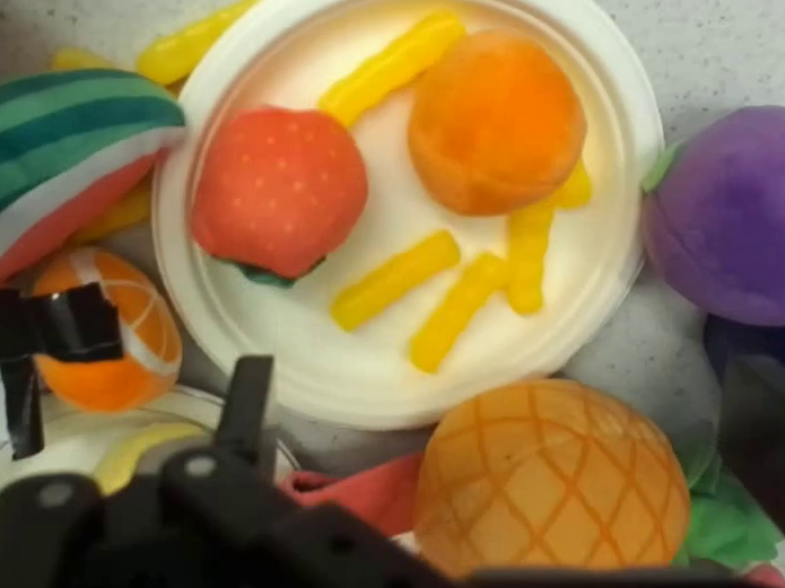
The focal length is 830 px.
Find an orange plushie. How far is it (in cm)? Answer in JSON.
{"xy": [498, 122], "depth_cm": 23.3}
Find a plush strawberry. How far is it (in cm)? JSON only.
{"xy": [280, 190], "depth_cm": 24.2}
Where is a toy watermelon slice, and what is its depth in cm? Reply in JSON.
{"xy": [7, 195], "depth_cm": 22.0}
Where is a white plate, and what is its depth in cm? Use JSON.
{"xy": [389, 213], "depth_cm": 29.7}
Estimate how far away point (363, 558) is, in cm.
9.0
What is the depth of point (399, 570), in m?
0.088
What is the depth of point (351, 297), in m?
0.304
